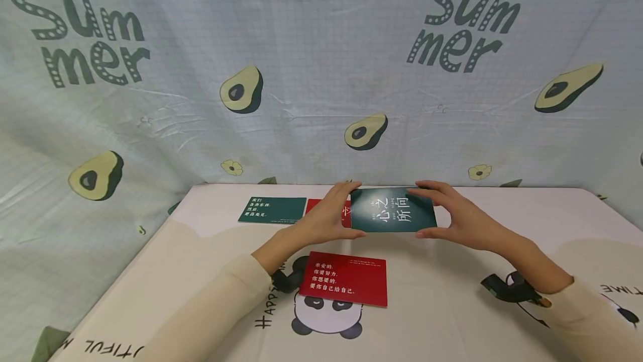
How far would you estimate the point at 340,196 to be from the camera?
0.400 meters

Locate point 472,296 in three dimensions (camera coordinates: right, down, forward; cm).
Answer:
(23.9, 20.6, 38.7)

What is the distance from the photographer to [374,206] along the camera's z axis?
43.4 cm

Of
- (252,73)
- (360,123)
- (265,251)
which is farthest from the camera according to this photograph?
(360,123)

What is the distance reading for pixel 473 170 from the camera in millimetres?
580

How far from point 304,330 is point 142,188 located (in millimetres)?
432

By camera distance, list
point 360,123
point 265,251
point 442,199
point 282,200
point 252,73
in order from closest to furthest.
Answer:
point 265,251
point 442,199
point 252,73
point 360,123
point 282,200

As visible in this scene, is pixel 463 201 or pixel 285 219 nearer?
pixel 463 201

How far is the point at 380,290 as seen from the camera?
1.306 feet

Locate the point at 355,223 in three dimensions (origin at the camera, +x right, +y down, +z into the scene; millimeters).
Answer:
(55, 83, 425)

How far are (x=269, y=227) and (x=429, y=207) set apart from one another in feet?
1.041

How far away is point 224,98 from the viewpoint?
48.2cm

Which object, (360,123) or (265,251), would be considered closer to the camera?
(265,251)

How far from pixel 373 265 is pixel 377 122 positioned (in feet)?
1.052

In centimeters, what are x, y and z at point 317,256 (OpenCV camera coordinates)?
(-1.2, 15.7, 45.6)

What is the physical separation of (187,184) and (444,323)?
631 mm

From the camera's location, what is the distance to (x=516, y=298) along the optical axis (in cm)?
33.3

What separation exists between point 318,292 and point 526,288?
11.58 inches

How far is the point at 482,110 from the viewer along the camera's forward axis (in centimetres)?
48.7

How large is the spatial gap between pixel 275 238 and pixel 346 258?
0.510 ft

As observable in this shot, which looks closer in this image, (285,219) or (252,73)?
(252,73)

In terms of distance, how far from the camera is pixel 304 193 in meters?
0.602

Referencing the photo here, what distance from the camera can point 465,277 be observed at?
16.34 inches
